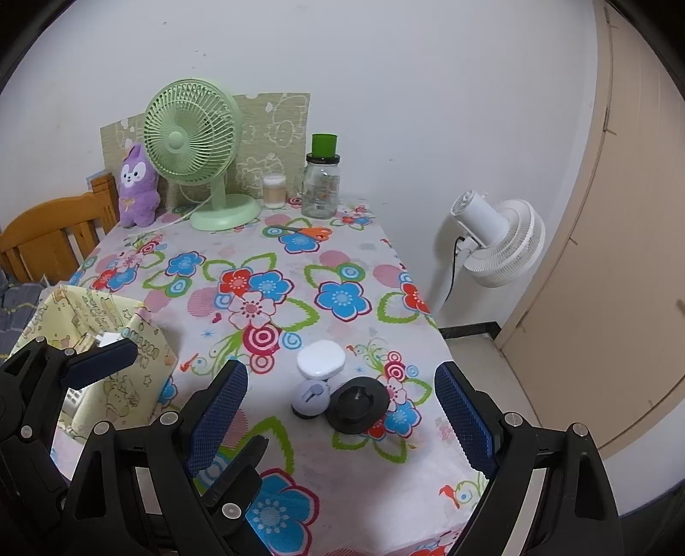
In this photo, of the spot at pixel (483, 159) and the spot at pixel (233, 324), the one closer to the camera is the spot at pixel (233, 324).
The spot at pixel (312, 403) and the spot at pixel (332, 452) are 5.3 cm apart.
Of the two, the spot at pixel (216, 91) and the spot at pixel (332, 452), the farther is the spot at pixel (216, 91).
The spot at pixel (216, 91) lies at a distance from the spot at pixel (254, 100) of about 22.0 cm.
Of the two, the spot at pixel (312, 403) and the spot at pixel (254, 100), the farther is the spot at pixel (254, 100).
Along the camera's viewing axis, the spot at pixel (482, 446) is 6.5 cm out.
